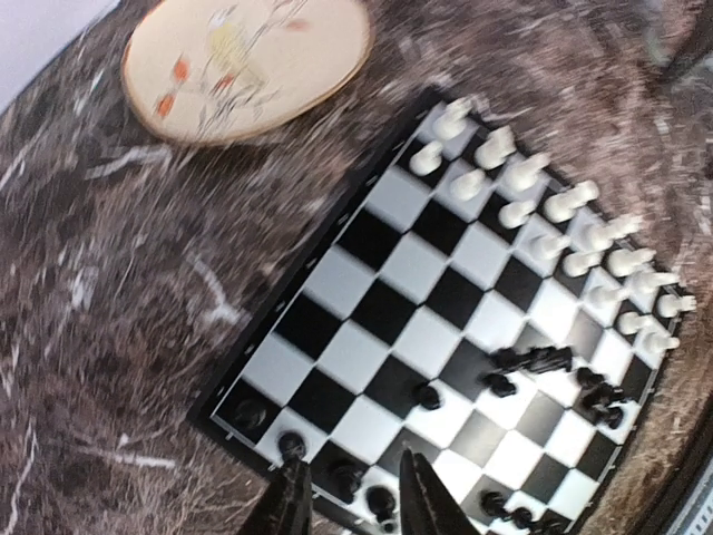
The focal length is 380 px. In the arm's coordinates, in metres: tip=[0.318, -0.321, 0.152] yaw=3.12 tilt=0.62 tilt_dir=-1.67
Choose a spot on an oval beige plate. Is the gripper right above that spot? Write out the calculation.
Oval beige plate: pixel (218, 71)
Going straight down, the gripper lands at: (343, 404)
Error right in the image ≈ -0.094 m
Error up in the image ≈ 0.235 m
Image right, in the arm's axes = (cos(yaw), sin(yaw)) = (cos(3.12), sin(3.12)) = (-1.000, 0.022)
Image up, in the arm's axes = (-sin(yaw), cos(yaw)) = (-0.022, -1.000)
Move = error right × image right + error up × image up = -0.094 × (-1.000, 0.022) + 0.235 × (-0.022, -1.000) = (0.089, -0.237) m
Goal = tip + move = (0.318, -0.321) + (0.089, -0.237) = (0.407, -0.558) m
Distance to move = √(0.089² + (-0.237)²) = 0.253 m
Lined up (within 0.02 m)? 0.253 ≥ 0.02, so no
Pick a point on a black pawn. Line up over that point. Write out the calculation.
Black pawn: pixel (427, 396)
Going straight down, the gripper lands at: (343, 404)
Error right in the image ≈ 0.048 m
Error up in the image ≈ 0.003 m
Image right, in the arm's axes = (cos(yaw), sin(yaw)) = (cos(3.12), sin(3.12)) = (-1.000, 0.022)
Image up, in the arm's axes = (-sin(yaw), cos(yaw)) = (-0.022, -1.000)
Move = error right × image right + error up × image up = 0.048 × (-1.000, 0.022) + 0.003 × (-0.022, -1.000) = (-0.048, -0.002) m
Goal = tip + move = (0.318, -0.321) + (-0.048, -0.002) = (0.270, -0.323) m
Distance to move = √((-0.048)² + (-0.002)²) = 0.048 m
Lined up to begin with (within 0.02 m)? 0.048 ≥ 0.02, so no
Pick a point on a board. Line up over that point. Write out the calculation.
Board: pixel (412, 284)
Going straight down, the gripper lands at: (343, 404)
Error right in the image ≈ 0.042 m
Error up in the image ≈ 0.069 m
Image right, in the arm's axes = (cos(yaw), sin(yaw)) = (cos(3.12), sin(3.12)) = (-1.000, 0.022)
Image up, in the arm's axes = (-sin(yaw), cos(yaw)) = (-0.022, -1.000)
Move = error right × image right + error up × image up = 0.042 × (-1.000, 0.022) + 0.069 × (-0.022, -1.000) = (-0.044, -0.068) m
Goal = tip + move = (0.318, -0.321) + (-0.044, -0.068) = (0.274, -0.389) m
Distance to move = √((-0.044)² + (-0.068)²) = 0.081 m
Lined up to begin with (within 0.02 m)? 0.081 ≥ 0.02, so no
